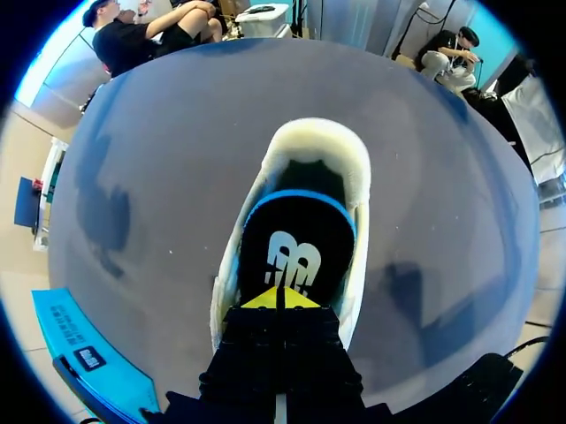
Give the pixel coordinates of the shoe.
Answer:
(318,147)

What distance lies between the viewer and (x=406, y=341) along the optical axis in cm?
14.6

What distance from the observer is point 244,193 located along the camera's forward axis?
187 mm

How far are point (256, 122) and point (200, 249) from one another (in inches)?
6.18

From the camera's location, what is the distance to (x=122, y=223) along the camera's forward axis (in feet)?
0.648

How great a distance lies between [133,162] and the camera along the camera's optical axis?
0.211m

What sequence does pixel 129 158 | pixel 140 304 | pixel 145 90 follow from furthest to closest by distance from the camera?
1. pixel 145 90
2. pixel 129 158
3. pixel 140 304

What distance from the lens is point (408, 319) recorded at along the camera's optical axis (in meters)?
0.151

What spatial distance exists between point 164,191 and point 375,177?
244 millimetres

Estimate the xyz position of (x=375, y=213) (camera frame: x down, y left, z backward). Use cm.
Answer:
(-0.3, -9.5, -17.3)

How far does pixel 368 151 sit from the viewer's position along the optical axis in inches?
7.24

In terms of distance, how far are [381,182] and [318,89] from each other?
145 mm

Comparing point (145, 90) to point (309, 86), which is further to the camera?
point (145, 90)

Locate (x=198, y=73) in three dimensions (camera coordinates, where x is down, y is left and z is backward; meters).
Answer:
(-0.245, 0.143, -0.229)

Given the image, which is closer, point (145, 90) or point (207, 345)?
point (207, 345)

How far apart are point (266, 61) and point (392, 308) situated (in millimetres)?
376

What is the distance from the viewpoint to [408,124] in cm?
18.6

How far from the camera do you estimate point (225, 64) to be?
0.226 m
